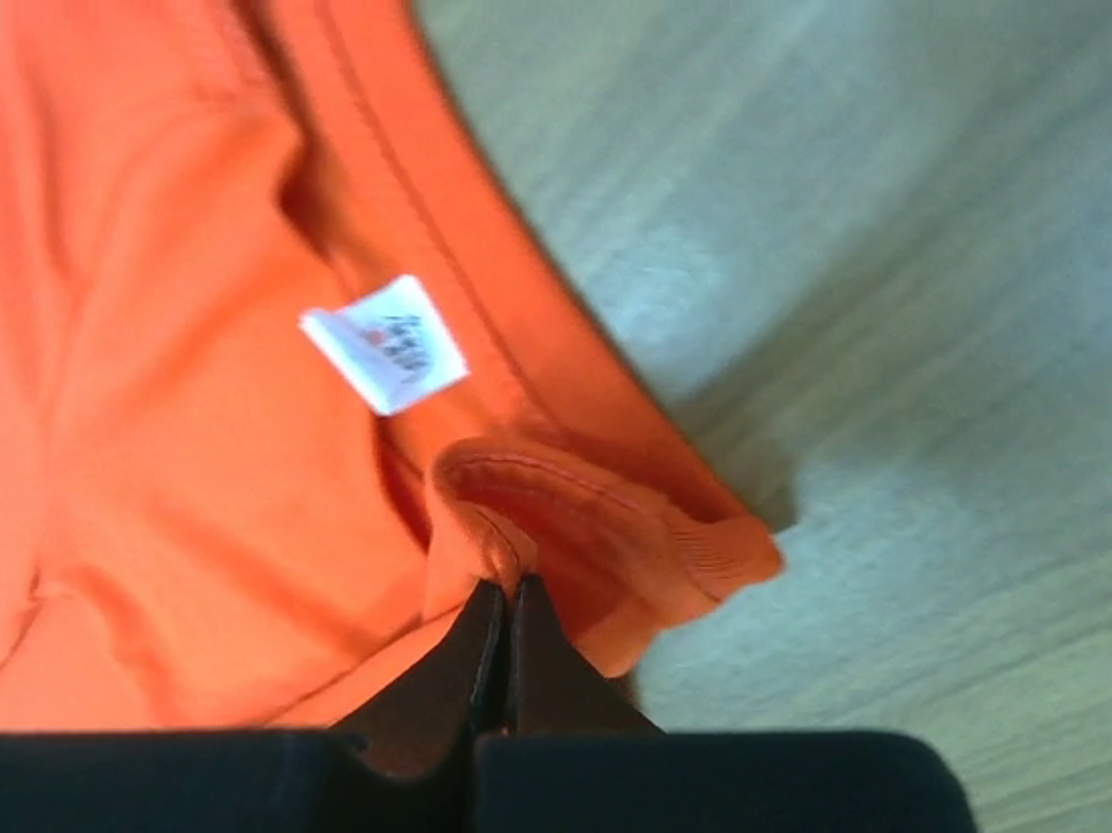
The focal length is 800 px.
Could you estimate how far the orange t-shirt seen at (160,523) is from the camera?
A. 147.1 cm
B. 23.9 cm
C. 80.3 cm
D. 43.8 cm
B
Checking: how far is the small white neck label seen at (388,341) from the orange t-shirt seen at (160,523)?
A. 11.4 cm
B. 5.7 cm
A
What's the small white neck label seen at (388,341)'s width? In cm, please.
2.4 cm.
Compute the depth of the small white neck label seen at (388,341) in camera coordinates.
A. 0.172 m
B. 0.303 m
A
